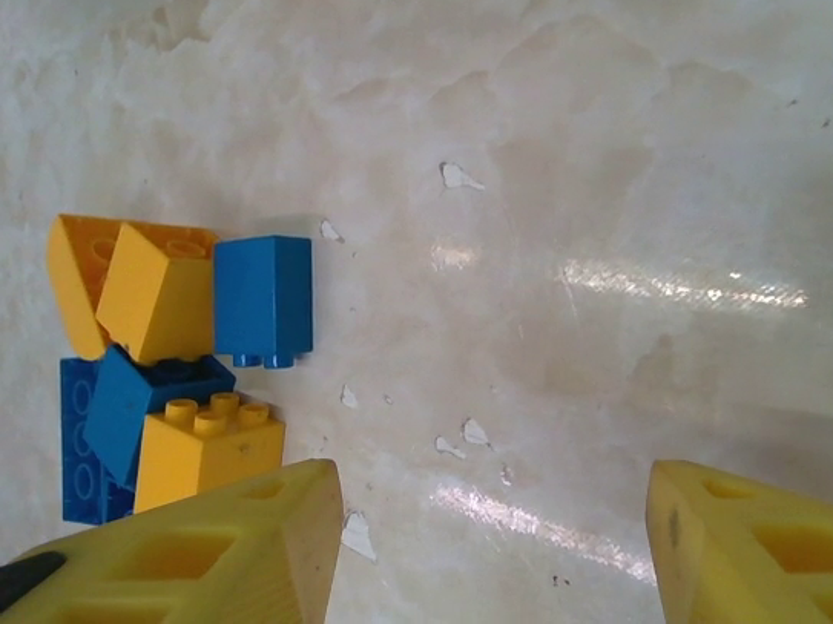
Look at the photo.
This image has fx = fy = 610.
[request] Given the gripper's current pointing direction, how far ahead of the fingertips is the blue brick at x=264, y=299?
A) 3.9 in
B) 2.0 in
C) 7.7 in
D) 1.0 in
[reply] A)
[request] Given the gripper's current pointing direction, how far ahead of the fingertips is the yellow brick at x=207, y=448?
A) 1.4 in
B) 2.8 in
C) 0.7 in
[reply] B)
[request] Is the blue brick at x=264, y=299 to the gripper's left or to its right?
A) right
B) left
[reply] B)
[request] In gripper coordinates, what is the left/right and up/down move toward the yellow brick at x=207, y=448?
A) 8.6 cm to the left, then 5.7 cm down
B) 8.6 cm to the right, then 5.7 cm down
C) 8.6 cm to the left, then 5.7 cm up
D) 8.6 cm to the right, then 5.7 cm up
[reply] A)
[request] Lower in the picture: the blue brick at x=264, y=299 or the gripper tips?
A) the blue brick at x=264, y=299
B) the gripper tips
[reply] B)
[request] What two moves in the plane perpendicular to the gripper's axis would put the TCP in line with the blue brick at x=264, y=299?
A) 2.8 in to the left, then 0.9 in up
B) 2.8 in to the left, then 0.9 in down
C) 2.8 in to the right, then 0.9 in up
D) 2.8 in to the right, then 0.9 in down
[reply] B)
